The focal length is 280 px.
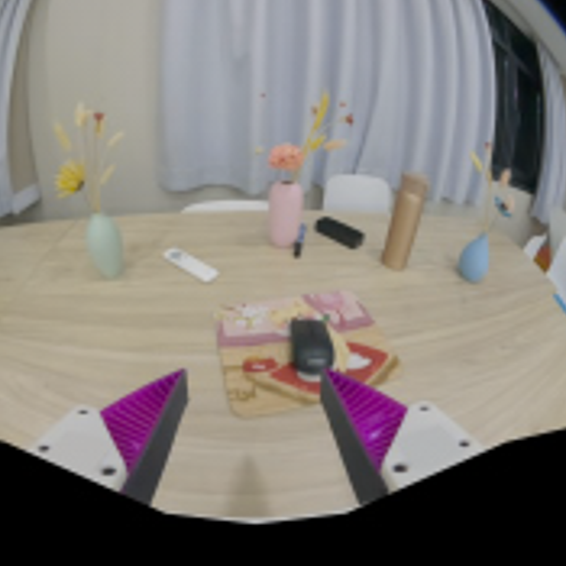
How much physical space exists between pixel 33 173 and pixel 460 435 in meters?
1.524

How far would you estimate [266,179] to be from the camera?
103.4 centimetres

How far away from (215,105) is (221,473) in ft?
3.644

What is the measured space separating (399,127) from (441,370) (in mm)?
1134

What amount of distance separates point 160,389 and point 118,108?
3.880ft

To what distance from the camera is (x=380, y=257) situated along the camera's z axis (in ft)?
2.133

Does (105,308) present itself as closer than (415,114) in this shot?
Yes

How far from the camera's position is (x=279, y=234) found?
61.6 cm

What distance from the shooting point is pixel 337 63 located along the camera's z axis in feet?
2.750

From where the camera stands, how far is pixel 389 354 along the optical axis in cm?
41.2

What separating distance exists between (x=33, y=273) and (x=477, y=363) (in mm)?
946

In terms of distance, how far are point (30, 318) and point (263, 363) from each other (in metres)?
0.445

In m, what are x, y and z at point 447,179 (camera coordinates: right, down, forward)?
(0.918, -0.542, 1.277)

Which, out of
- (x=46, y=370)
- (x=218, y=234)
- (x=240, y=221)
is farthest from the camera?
(x=240, y=221)

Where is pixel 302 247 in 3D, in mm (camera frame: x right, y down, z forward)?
(45, -80, 637)

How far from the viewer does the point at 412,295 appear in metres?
0.540

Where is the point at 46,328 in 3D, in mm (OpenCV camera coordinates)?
(-409, 88, 361)

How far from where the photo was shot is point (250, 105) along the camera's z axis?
845mm

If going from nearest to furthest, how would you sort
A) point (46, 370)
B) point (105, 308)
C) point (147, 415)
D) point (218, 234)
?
point (147, 415)
point (46, 370)
point (105, 308)
point (218, 234)

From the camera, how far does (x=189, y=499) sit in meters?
0.219

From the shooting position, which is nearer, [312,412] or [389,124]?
[312,412]

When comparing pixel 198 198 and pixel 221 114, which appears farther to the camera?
pixel 198 198

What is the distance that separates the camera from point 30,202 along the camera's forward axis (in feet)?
2.796
